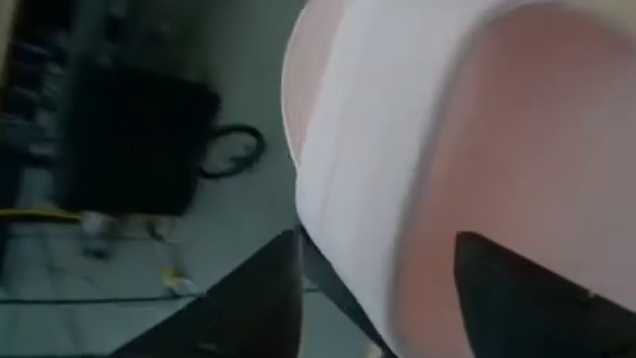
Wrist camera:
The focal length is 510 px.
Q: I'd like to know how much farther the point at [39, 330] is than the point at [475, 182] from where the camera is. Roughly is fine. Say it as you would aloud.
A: Three hundred forty-four centimetres.
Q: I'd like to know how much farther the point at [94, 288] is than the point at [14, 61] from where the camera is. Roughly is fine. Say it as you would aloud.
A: Ninety-five centimetres.
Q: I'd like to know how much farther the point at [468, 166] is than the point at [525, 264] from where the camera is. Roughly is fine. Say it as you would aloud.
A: Four centimetres.
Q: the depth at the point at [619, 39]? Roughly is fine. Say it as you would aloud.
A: Twelve centimetres.
